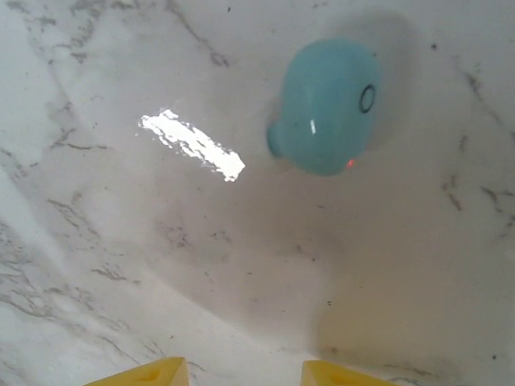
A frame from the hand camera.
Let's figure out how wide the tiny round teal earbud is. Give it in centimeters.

1.5

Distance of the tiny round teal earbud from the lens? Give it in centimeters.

5.7

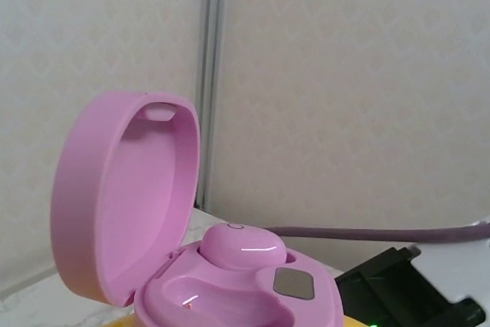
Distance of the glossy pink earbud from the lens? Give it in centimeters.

9.5

